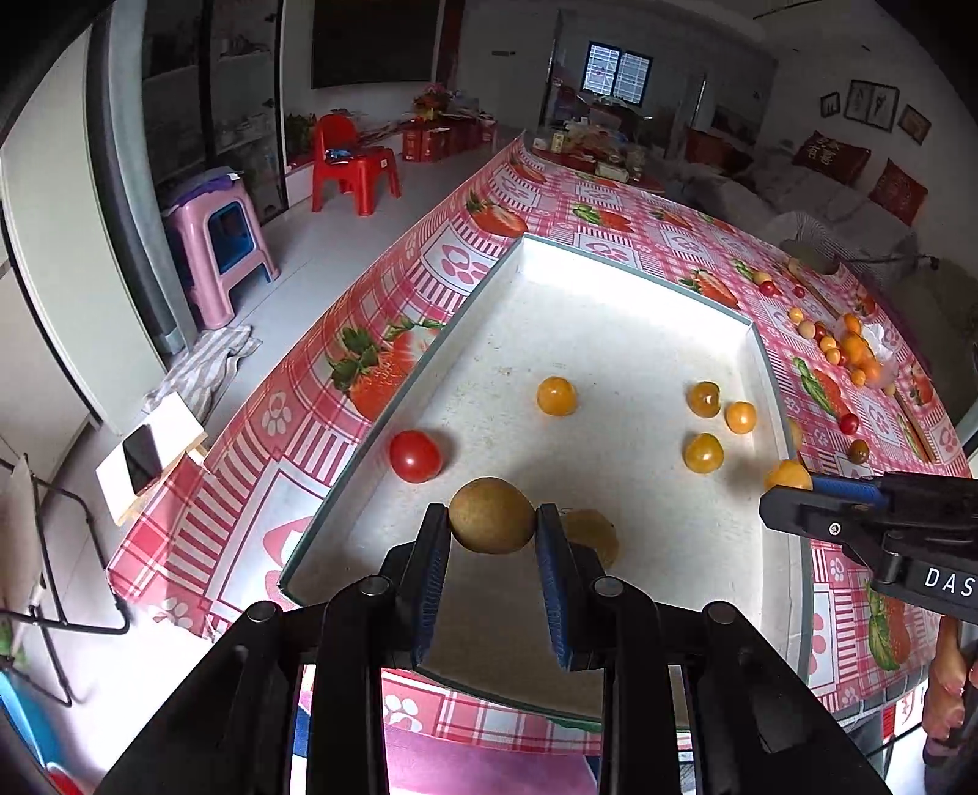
Query: Which direction on screen, down or up, brings the brown round fruit at (x=490, y=514) to the white tray at (x=629, y=337)?
Result: up
Query: With the red cherry tomato at (x=415, y=457) as the destination, does the white tray at (x=629, y=337) travel closer to the camera or farther from the camera?
Result: closer
Query: Locate the red cherry tomato at (x=415, y=457) first; is the white tray at (x=629, y=337) on its left or right side in the image?
Result: right
Query: depth check: moving the brown round fruit at (x=490, y=514) to the white tray at (x=629, y=337), does it go closer to the camera or farther from it?
Result: farther
Query: Which way, up or down in the image, would the white tray at (x=629, y=337) have to slide to end up at the red cherry tomato at (x=415, y=457)?
Result: down
Query: Check this for me: is the red cherry tomato at (x=415, y=457) narrower than 50 mm?
Result: Yep.
